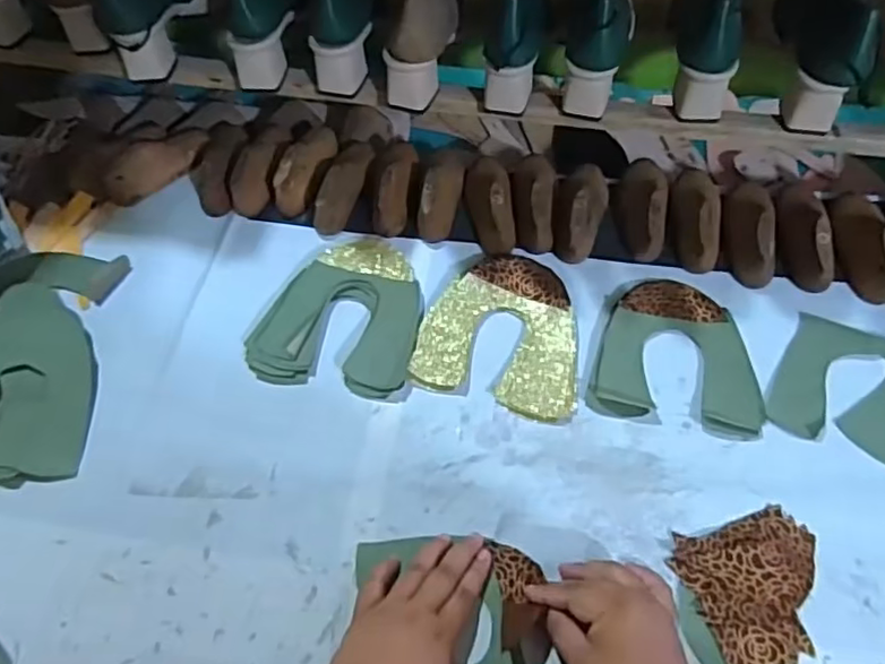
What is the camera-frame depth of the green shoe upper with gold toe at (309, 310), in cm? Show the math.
Opposite edges: (246, 338), (416, 338)
Actual size parallel to the image plane ≈ 17.9 cm
Size in pixels = 416 − 246 = 170 px
Focal length ≈ 680 px
Depth = focal length × actual size / size in pixels = 680 × 17.9 / 170 = 71.6 cm
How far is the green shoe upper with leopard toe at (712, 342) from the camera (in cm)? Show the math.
Opposite edges: (588, 389), (761, 390)
Actual size parallel to the image plane ≈ 17.0 cm
Size in pixels = √((761 − 588)² + (390 − 389)²) = 173 px
Depth = focal length × actual size / size in pixels = 680 × 17.0 / 173 = 66.8 cm
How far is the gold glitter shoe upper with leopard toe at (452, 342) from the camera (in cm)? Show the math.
Opposite edges: (409, 362), (577, 362)
Actual size parallel to the image plane ≈ 17.0 cm
Size in pixels = 577 − 409 = 168 px
Depth = focal length × actual size / size in pixels = 680 × 17.0 / 168 = 68.8 cm
